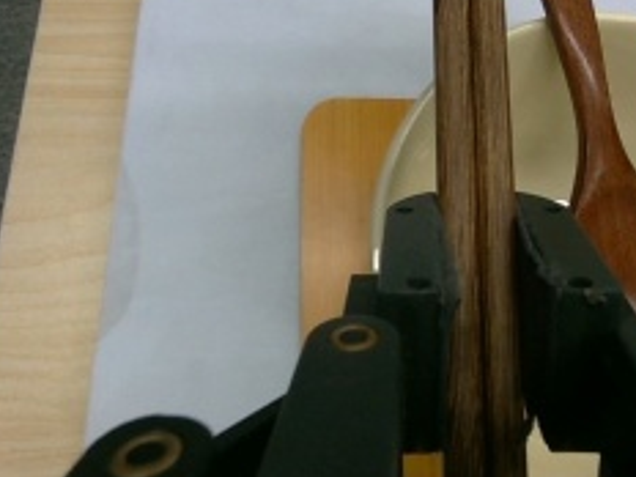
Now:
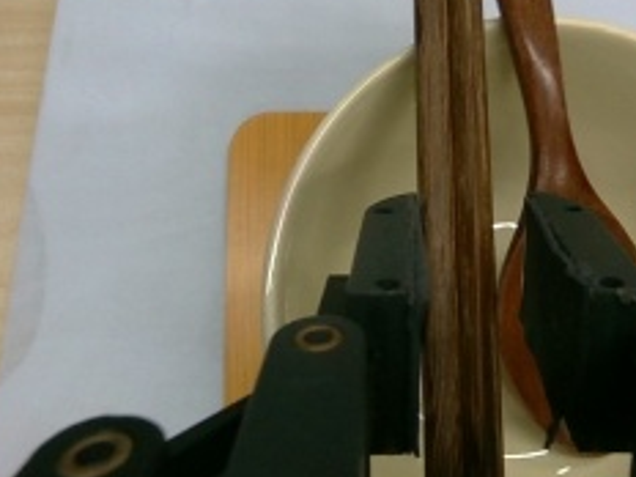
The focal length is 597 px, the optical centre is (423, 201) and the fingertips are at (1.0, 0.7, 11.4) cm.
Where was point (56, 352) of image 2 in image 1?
[151, 311]
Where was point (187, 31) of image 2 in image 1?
[261, 22]
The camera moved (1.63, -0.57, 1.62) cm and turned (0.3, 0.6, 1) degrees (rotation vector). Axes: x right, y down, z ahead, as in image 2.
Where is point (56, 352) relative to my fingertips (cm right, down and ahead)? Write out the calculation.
In image 1: (151, 311)
Lens distortion: small
With the camera's turn undone = (151, 311) rotated by (-0.3, -0.6, -1) degrees = (145, 320)
Shift in x = 145 - 56 = 89 px
Pixels from centre = 145 - 423 = -278 px
Depth = (focal length * move right - pixels from centre * move ahead) / shift = (597 * 1.63 - (-278) * 1.62) / 89 = (973.11 - (-450.36)) / 89 = 1423.47 / 89 = 16.0 cm
Right of the camera ≈ -10.0 cm
Down from the camera ≈ 4.1 cm
From the fingertips = (right, down, depth) - fingertips = (-10.0, 4.1, 16.0) - (1.0, 0.7, 11.4) = (-11.0, 3.4, 4.6) cm
If I closed now, would that point be between the fingertips? no
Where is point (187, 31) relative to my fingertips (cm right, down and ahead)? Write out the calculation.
In image 1: (261, 22)
Lens distortion: small
With the camera's turn undone = (261, 22) rotated by (-0.3, -0.6, -1) degrees = (251, 28)
Shift in x = 251 - 187 = 64 px
Pixels from centre = 251 - 423 = -172 px
Depth = (focal length * move right - pixels from centre * move ahead) / shift = (597 * 1.63 - (-172) * 1.62) / 64 = (973.11 - (-278.64)) / 64 = 1251.75 / 64 = 19.6 cm
Right of the camera = (x - centre x) * depth / focal length = (187 - 423) * 19.6 / 597 = -7.7 cm
Down from the camera = (y - centre y) * depth / focal length = (31 - 201) * 19.6 / 597 = -5.6 cm
From the fingertips = (right, down, depth) - fingertips = (-7.7, -5.6, 19.6) - (1.0, 0.7, 11.4) = (-8.7, -6.3, 8.2) cm
If I closed now, would that point be between the fingertips? no
